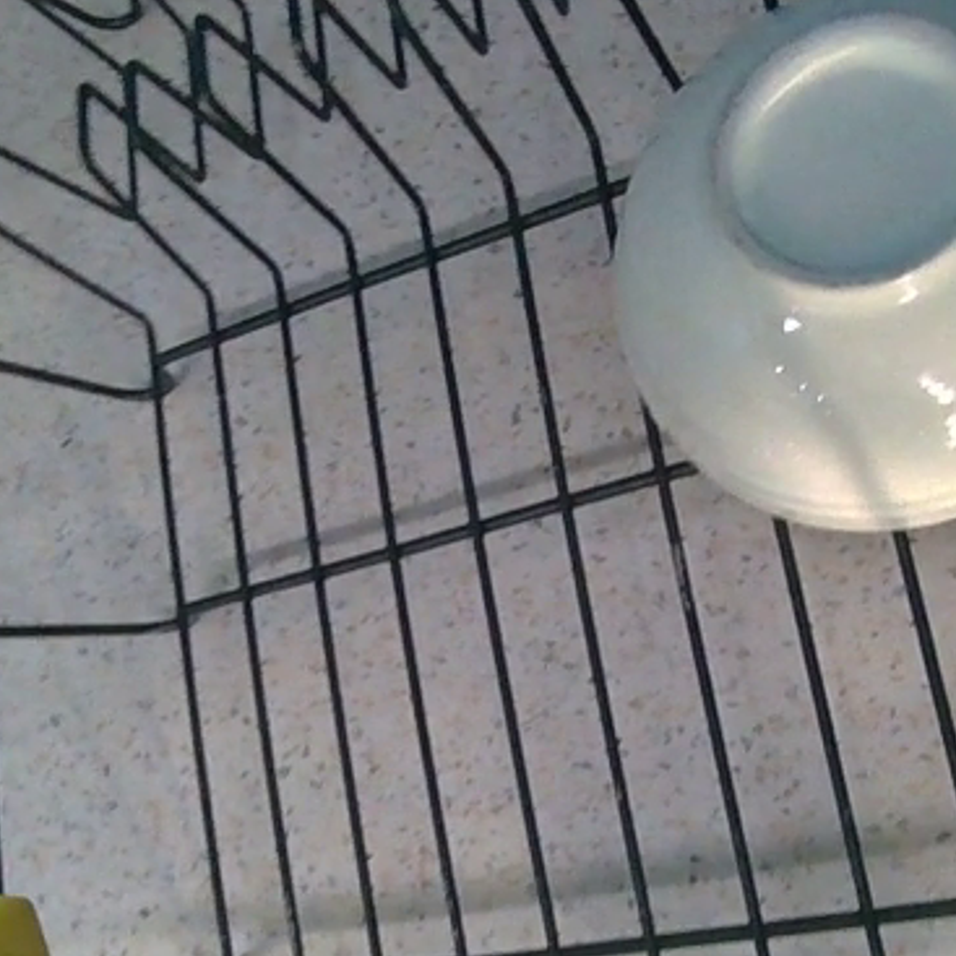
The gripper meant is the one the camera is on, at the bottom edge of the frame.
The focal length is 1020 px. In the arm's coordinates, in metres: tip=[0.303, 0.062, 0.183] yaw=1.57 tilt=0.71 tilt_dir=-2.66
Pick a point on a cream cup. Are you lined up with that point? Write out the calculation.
Cream cup: at (902, 248)
Going straight down, the gripper lands at: (815, 809)
Gap right in the image ≈ 0.033 m
Gap up in the image ≈ 0.099 m
Image right, in the arm's axes = (cos(yaw), sin(yaw)) = (cos(1.57), sin(1.57)) = (0.001, 1.000)
Image up, in the arm's axes = (-sin(yaw), cos(yaw)) = (-1.000, 0.001)
Move = gap right × image right + gap up × image up = 0.033 × (0.001, 1.000) + 0.099 × (-1.000, 0.001) = (-0.099, 0.033) m
New position = tip + move = (0.303, 0.062) + (-0.099, 0.033) = (0.204, 0.095) m
Distance to move = √((-0.099)² + 0.033²) = 0.104 m
Lined up (within 0.02 m)? 0.104 ≥ 0.02, so no
